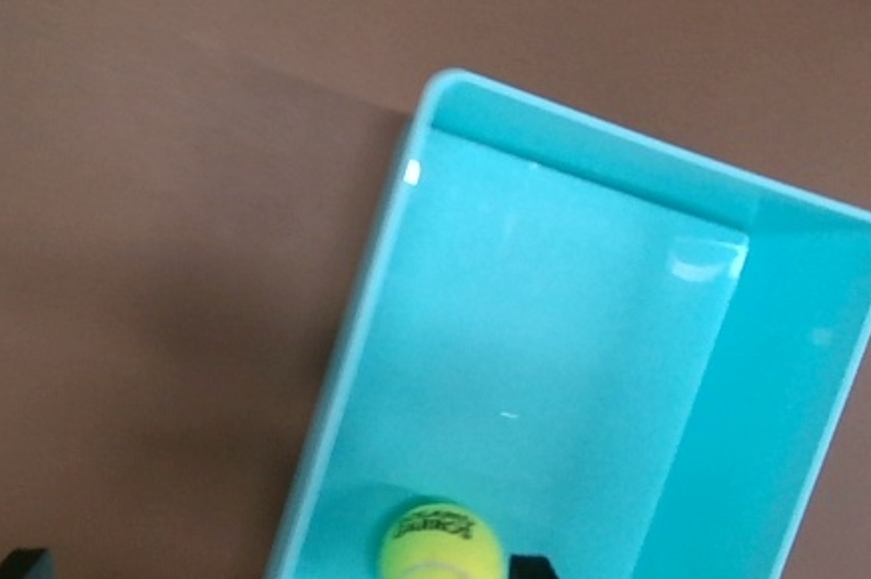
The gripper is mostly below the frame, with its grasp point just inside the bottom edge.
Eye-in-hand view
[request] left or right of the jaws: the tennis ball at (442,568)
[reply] right
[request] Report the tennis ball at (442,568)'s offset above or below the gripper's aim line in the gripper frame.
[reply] 4.3 inches down
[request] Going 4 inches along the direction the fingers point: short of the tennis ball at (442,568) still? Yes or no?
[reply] yes
